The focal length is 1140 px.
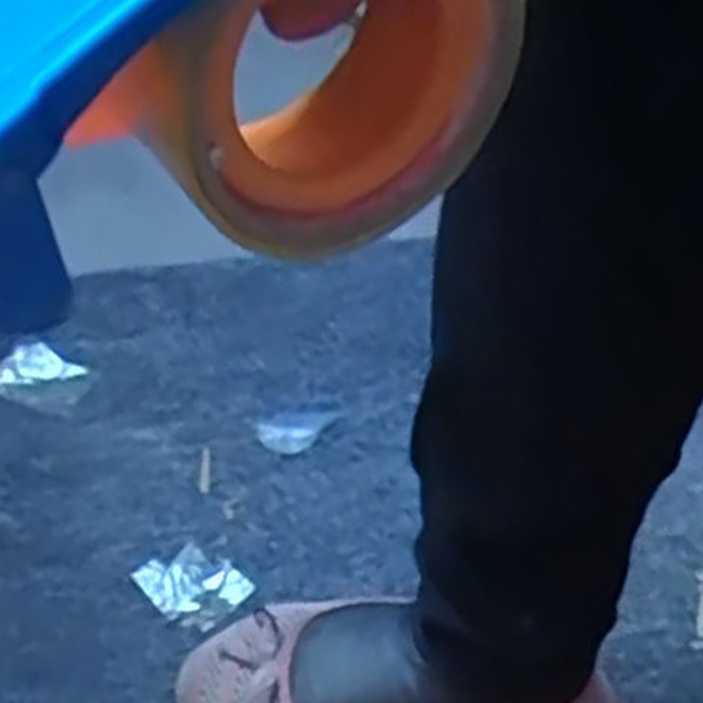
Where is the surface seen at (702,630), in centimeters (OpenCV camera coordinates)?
(21.8, 17.4, 71.9)

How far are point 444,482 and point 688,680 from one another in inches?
10.75

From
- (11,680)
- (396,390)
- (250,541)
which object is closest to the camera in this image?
(11,680)

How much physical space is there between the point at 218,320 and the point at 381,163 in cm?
59.6

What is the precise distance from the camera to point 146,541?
74.1 centimetres

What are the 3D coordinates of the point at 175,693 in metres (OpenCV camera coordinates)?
(-0.104, 0.203, 0.662)

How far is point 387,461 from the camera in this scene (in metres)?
0.78

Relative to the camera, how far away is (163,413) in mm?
807

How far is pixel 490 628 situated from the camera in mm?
552

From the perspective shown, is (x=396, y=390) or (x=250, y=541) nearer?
(x=250, y=541)

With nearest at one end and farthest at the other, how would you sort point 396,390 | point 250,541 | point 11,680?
point 11,680 < point 250,541 < point 396,390

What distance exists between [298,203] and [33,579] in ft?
1.70

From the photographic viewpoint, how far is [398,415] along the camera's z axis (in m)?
0.81

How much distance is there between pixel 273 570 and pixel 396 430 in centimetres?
14.1

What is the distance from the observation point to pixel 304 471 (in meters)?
0.78

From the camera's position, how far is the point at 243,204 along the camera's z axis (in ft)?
0.87

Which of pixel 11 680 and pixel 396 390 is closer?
pixel 11 680

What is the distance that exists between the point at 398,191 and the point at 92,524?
51.6 centimetres

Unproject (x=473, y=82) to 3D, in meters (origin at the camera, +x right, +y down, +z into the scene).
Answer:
(0.029, -0.065, 0.282)

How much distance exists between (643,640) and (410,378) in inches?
9.74

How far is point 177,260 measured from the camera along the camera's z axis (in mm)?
874

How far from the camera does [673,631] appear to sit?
715 millimetres
